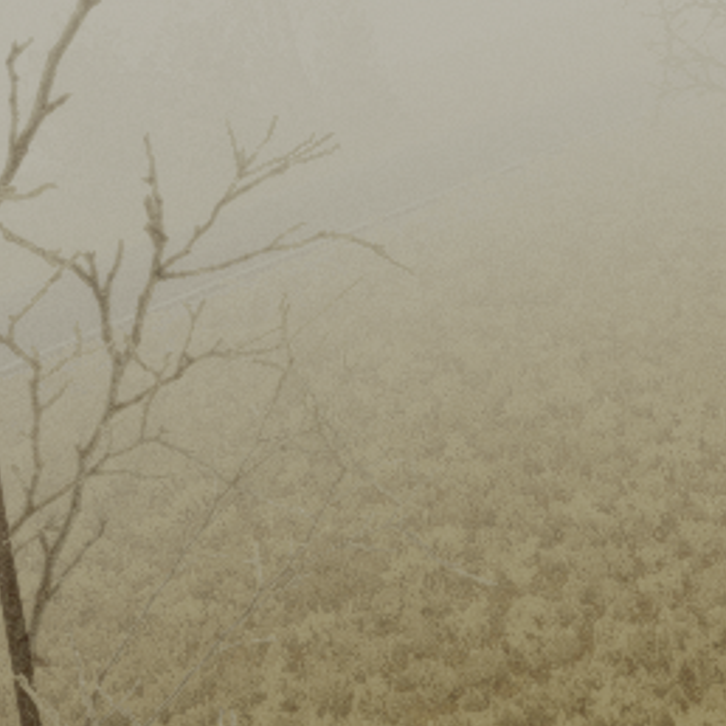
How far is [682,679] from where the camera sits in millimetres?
8835

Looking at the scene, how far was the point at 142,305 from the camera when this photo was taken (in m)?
5.67

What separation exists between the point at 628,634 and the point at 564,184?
651 inches

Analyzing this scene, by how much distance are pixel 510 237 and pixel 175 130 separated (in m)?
18.9

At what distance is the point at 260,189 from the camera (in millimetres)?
34500

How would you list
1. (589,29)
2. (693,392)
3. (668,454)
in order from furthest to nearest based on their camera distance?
(589,29), (693,392), (668,454)

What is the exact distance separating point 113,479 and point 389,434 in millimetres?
4688

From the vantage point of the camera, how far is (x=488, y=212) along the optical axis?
80.2 feet

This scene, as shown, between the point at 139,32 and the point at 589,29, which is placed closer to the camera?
the point at 589,29

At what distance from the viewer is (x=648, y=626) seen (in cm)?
924

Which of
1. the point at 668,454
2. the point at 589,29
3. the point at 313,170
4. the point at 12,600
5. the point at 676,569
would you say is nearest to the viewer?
the point at 12,600

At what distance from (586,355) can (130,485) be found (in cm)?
796

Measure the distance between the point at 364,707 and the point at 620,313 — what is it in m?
8.72

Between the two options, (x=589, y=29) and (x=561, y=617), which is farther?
(x=589, y=29)

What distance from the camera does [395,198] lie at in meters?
27.5

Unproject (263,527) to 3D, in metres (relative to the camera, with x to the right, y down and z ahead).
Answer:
(-1.36, 2.35, 13.63)

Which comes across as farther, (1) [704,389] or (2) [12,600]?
(1) [704,389]

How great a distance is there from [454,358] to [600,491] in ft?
16.9

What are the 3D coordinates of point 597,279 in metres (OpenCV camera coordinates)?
(4.76, -1.68, 17.49)
